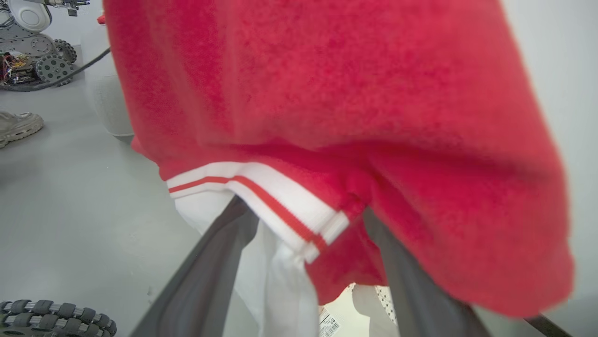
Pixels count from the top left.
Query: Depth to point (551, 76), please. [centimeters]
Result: It's 32.6 cm away.
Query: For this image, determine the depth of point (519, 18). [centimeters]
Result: Roughly 33.4 cm from the viewpoint.
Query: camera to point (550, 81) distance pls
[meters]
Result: Maybe 0.328 m.
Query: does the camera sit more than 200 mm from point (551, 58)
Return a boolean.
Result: true
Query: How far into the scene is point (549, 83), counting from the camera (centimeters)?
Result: The depth is 33.0 cm.
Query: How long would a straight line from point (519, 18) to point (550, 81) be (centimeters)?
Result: I get 10.7 cm.
